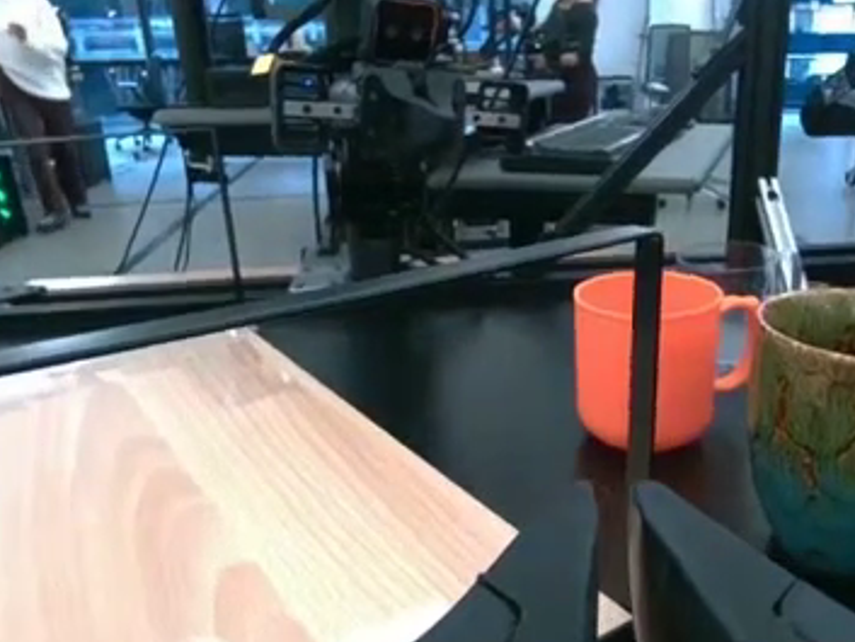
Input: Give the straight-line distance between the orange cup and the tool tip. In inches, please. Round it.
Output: Approximately 15 inches
